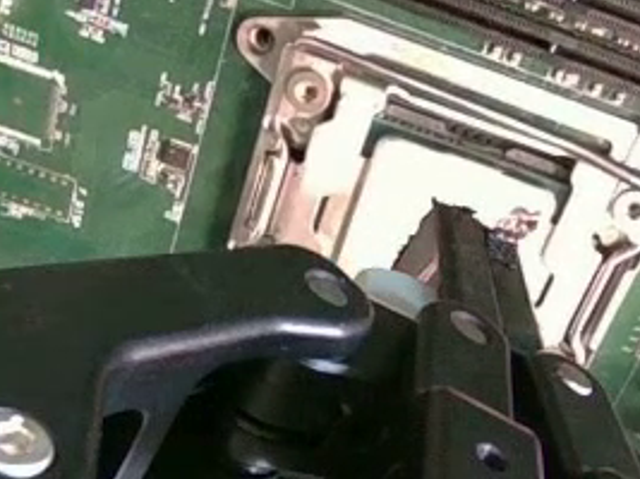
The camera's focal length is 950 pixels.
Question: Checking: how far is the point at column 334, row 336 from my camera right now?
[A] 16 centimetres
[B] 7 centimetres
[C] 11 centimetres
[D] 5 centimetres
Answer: C

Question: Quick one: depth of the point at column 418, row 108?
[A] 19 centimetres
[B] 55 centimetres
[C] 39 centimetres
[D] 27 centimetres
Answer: A

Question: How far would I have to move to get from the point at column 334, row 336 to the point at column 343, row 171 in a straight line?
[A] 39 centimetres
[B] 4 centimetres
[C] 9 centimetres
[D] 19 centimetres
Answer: C

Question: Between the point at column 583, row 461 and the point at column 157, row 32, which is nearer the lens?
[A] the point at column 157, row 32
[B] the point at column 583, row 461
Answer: B

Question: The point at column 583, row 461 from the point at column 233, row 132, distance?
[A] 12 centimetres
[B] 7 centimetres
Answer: A

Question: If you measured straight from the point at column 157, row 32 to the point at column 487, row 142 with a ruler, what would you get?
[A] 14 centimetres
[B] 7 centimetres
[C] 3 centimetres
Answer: B

